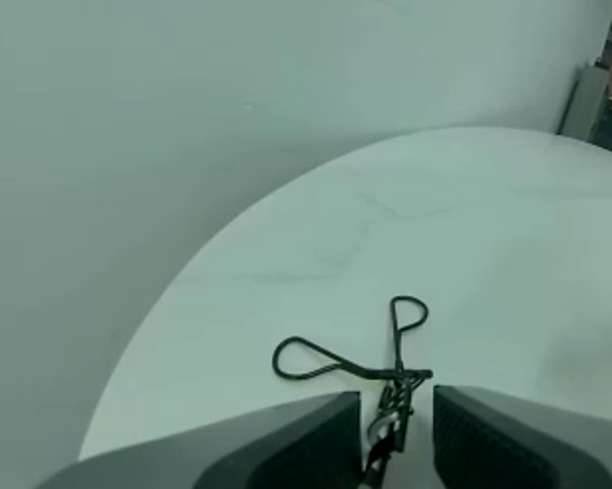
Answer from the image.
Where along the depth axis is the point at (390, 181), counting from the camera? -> Approximately 295mm.
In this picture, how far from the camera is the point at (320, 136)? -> Approximately 347mm.
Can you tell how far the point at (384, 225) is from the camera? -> Approximately 229mm.
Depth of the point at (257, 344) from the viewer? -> Approximately 148mm.
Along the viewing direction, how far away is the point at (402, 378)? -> Approximately 130mm.
